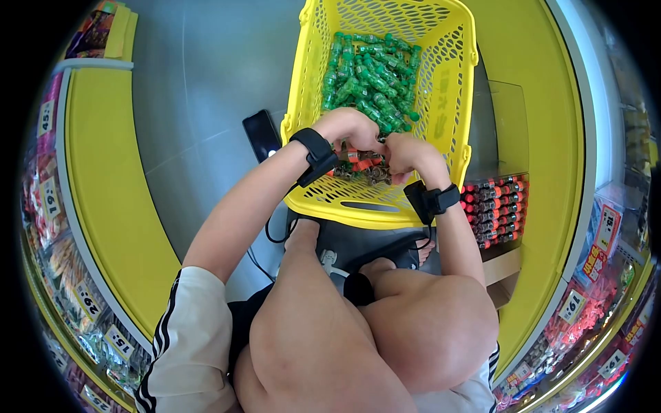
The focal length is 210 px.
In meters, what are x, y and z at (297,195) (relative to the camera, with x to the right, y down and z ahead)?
(-0.076, -0.034, 0.359)

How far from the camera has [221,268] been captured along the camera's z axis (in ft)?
0.69

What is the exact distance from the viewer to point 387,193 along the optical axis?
1.441 ft

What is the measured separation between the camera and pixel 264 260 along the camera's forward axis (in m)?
0.66

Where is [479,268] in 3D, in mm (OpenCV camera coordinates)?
(214, 83, 274)

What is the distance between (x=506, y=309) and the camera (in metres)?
0.56

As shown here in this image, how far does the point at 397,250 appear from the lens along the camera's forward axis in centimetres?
61.5

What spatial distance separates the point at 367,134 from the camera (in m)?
0.29

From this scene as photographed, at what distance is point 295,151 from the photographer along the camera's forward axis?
0.765 feet

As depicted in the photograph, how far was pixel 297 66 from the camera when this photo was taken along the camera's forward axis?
0.26 metres

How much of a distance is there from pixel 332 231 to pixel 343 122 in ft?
1.32

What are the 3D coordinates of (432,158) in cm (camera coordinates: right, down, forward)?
(12.4, -7.8, 26.7)

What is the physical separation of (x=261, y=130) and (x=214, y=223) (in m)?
0.37

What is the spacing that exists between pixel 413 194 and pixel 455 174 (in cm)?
9.2

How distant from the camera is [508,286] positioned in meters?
0.55
